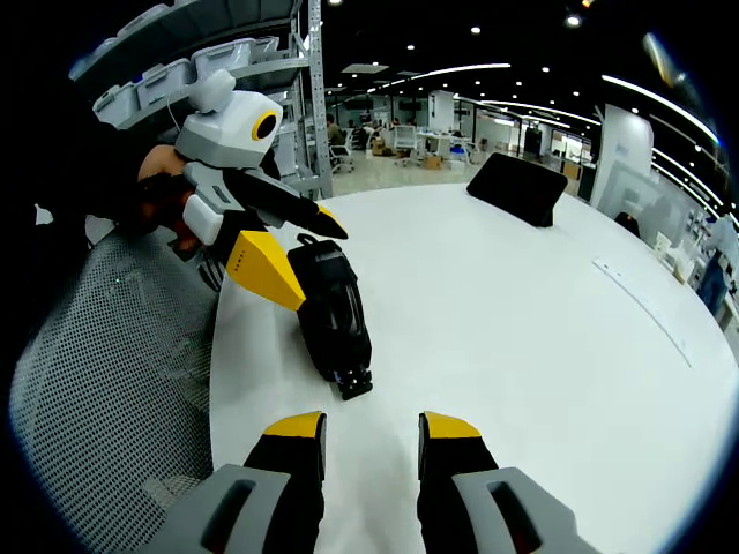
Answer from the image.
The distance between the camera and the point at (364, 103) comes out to 481.2 centimeters.
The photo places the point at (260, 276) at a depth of 11.9 centimeters.
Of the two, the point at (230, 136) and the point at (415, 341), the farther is the point at (415, 341).
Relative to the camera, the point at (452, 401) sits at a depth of 15.8 centimeters.
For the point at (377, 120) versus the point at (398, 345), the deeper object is the point at (377, 120).
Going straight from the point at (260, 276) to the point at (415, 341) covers 14.2 centimeters.
